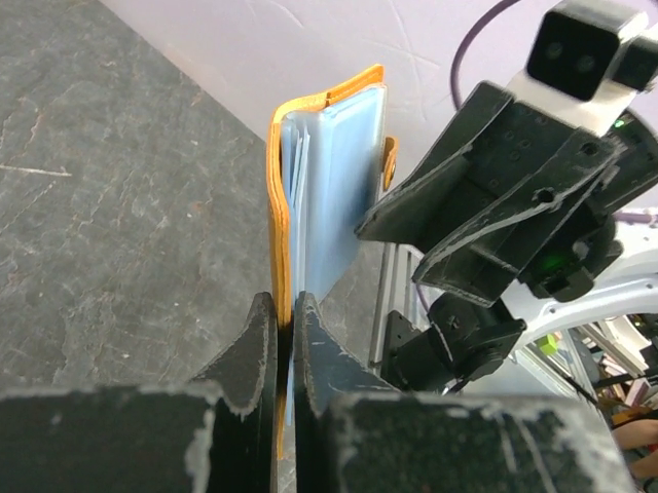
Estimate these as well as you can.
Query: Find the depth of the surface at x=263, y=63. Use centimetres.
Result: It's 69.1 cm away.
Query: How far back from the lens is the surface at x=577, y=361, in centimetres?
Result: I'd estimate 107.4 cm.
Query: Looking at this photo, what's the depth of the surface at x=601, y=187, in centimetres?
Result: Estimated at 24.5 cm.
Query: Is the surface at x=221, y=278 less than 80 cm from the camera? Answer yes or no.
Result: yes
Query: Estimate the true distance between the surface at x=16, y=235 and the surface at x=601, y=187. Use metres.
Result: Somewhere around 0.390 m.
